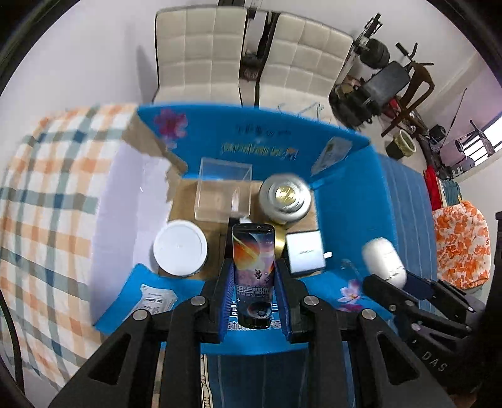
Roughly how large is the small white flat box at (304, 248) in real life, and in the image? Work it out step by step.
Real span ~ 5.3 cm
Edge pixels: (302, 232), (308, 272)
Span in pixels = sqrt((308 - 302)**2 + (272 - 232)**2) = 40 px
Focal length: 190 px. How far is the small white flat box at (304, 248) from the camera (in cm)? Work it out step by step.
Depth = focal length * real span / span in pixels = 190 * 5.3 / 40 = 25.2 cm
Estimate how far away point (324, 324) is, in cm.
5.9
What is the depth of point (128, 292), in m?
0.172
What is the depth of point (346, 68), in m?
1.285
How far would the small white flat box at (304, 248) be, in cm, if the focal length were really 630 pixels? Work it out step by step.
Depth = focal length * real span / span in pixels = 630 * 5.3 / 40 = 83.5 cm
